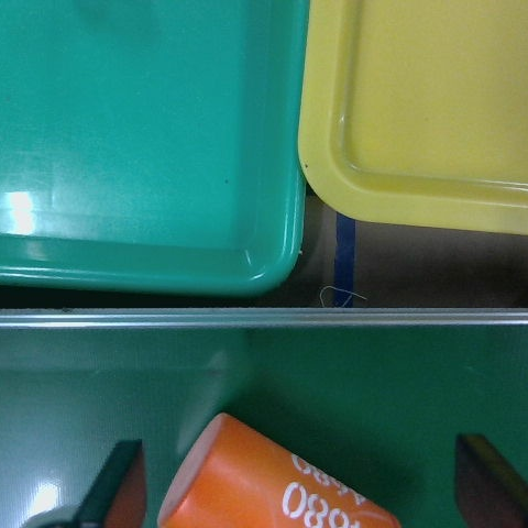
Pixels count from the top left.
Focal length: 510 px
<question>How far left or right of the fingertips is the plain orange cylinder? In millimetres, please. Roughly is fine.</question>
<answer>left 19mm</answer>
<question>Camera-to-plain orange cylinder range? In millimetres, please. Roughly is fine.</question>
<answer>about 176mm</answer>
